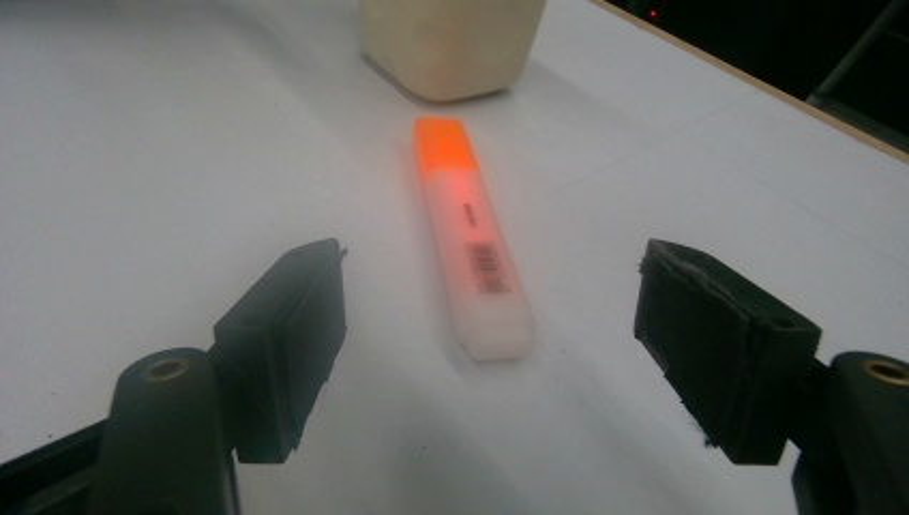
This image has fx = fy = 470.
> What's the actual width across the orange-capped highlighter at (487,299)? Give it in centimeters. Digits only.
2.2
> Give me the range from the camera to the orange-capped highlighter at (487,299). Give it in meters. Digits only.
0.146
